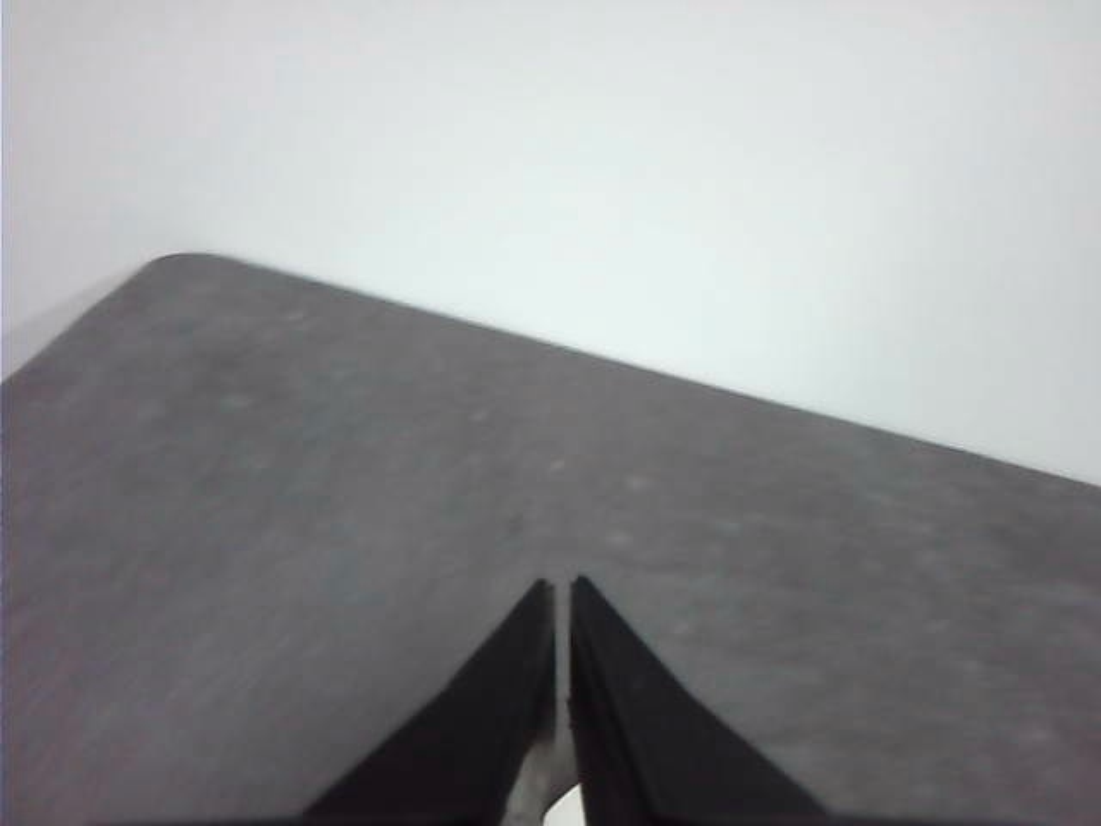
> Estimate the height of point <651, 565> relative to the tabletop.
about 0 millimetres
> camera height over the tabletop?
about 347 millimetres
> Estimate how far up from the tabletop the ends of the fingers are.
about 260 millimetres
